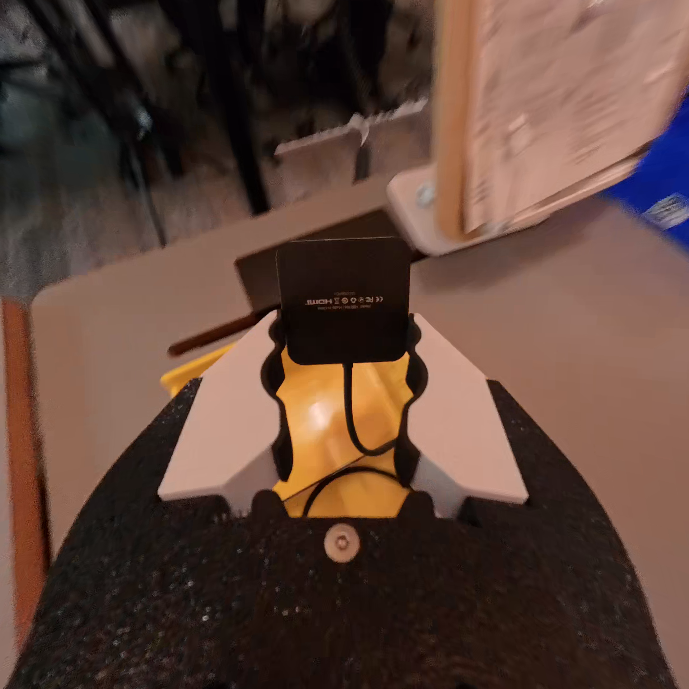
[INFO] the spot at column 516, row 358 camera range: 38.0 centimeters.
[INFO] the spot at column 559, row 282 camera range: 42.2 centimeters.
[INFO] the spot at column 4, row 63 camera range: 150.7 centimeters.
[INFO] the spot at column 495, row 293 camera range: 41.4 centimeters.
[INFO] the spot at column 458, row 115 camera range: 24.5 centimeters.
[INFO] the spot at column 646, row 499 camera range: 32.2 centimeters.
